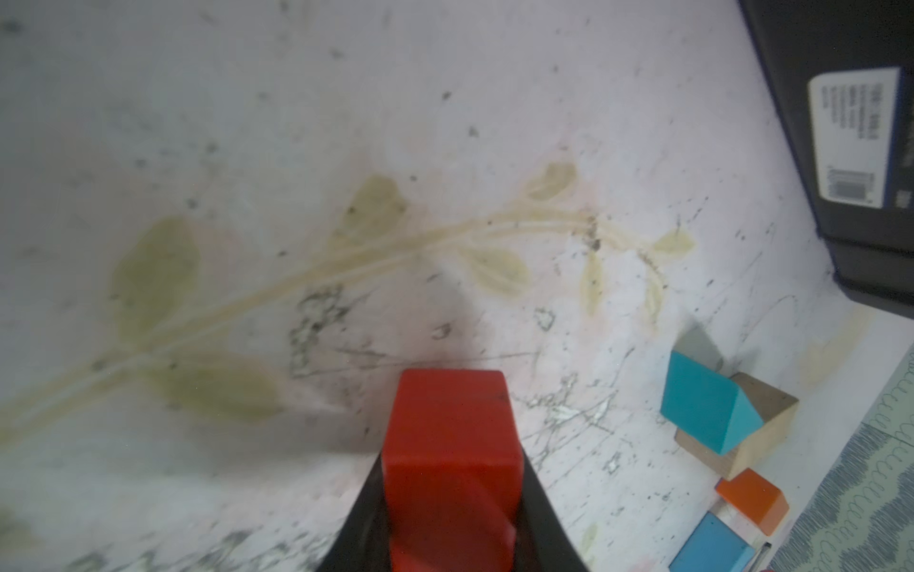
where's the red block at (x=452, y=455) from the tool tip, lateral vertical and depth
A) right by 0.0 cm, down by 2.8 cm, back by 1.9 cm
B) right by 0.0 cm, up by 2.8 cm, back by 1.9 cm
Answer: B
